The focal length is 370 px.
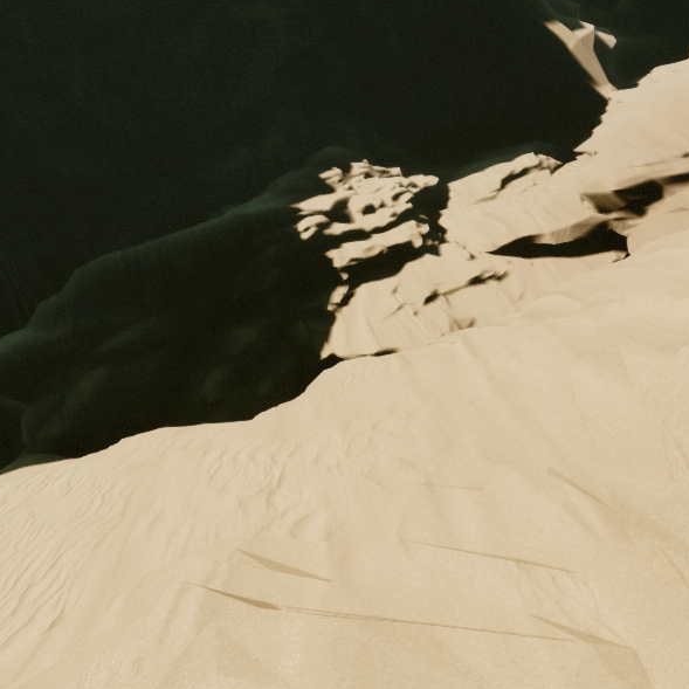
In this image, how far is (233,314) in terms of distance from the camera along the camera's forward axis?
589 inches

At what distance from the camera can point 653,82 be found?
17890 mm

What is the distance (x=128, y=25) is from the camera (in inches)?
614

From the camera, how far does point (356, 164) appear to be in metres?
16.8

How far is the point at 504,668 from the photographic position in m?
2.11

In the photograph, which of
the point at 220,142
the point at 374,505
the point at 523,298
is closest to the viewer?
the point at 374,505

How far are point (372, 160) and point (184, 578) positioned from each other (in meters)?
18.5

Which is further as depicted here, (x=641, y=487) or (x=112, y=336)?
(x=112, y=336)

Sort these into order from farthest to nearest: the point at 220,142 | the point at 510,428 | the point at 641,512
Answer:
the point at 220,142 → the point at 510,428 → the point at 641,512

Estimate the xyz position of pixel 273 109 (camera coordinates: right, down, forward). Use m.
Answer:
(-3.63, -11.90, 18.88)

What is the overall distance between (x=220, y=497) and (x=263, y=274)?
34.7ft

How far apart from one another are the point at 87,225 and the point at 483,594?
66.8ft

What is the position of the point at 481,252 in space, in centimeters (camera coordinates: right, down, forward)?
(517, -351, 1430)

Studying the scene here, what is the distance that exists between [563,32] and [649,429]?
73.2ft

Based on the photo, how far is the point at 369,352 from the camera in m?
12.0

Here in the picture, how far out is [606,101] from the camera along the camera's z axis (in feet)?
59.0

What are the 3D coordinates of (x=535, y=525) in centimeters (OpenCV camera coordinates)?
(155, 148, 308)

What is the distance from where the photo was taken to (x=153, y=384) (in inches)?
524

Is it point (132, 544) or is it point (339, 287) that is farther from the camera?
point (339, 287)

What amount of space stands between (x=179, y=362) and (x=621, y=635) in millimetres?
14171

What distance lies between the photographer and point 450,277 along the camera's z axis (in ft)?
44.1

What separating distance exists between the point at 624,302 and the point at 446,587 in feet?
11.6

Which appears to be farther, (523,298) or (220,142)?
(220,142)
